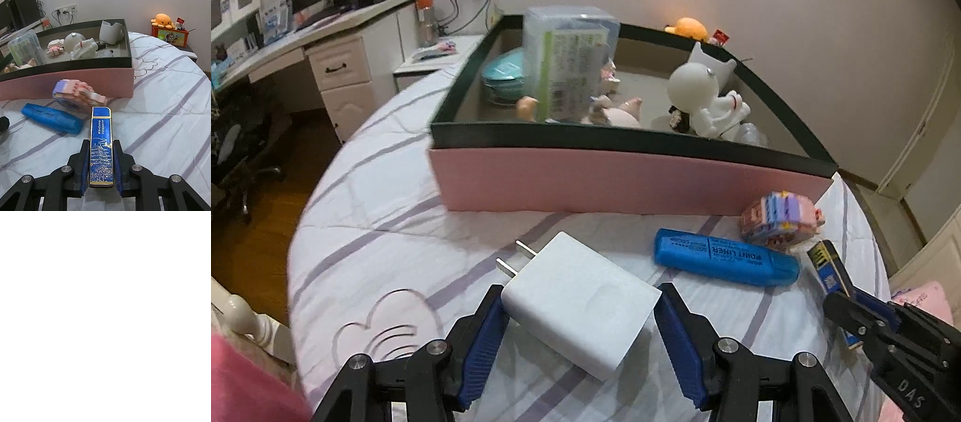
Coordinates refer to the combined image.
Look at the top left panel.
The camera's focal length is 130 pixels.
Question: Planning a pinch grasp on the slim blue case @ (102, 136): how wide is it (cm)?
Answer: 1.8 cm.

